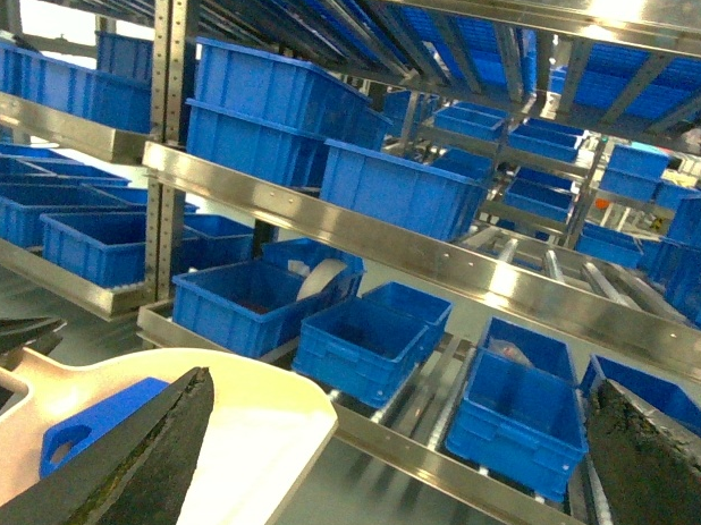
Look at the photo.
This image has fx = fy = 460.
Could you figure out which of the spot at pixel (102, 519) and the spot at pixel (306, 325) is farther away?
spot at pixel (306, 325)
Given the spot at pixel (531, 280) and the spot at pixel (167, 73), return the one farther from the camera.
spot at pixel (167, 73)
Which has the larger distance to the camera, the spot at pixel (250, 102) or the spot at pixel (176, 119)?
spot at pixel (176, 119)
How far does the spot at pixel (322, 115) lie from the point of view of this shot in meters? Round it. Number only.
1.3
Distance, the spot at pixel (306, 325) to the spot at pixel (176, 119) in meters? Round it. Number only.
0.7
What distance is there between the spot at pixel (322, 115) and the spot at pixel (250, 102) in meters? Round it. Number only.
0.2
